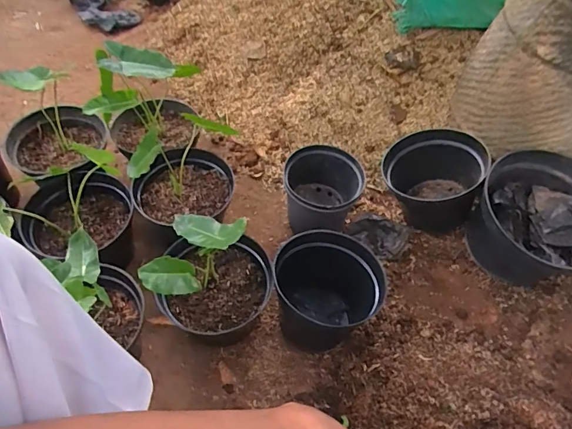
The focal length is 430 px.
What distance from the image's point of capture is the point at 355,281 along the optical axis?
804 millimetres

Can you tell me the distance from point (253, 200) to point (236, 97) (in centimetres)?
29.3

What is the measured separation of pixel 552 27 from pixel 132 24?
1.08m

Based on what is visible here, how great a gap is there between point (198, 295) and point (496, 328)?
0.53 m

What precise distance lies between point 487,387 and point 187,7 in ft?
4.00

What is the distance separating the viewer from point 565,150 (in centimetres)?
79.4

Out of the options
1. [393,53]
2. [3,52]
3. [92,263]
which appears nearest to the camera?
[92,263]

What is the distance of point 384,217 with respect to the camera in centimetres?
88.8

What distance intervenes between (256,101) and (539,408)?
814 millimetres

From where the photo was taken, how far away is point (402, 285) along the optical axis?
32.67 inches

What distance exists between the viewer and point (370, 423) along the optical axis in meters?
0.65

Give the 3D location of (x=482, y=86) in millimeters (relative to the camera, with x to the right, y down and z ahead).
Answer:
(389, -255, 862)

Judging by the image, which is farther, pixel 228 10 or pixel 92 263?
pixel 228 10

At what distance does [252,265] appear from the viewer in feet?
2.36

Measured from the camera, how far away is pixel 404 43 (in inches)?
38.46

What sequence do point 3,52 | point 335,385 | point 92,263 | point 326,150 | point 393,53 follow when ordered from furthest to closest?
1. point 3,52
2. point 393,53
3. point 326,150
4. point 335,385
5. point 92,263

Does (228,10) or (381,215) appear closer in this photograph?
(381,215)

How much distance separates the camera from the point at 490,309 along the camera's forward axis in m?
0.80

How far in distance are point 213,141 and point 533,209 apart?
683 millimetres

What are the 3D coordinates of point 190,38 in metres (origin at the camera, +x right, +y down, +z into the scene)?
(-0.263, -0.486, 1.201)

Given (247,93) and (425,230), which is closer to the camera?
(425,230)

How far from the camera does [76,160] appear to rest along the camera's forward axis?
0.83m

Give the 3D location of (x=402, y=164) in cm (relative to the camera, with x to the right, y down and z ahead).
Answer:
(24.7, -10.5, 91.7)
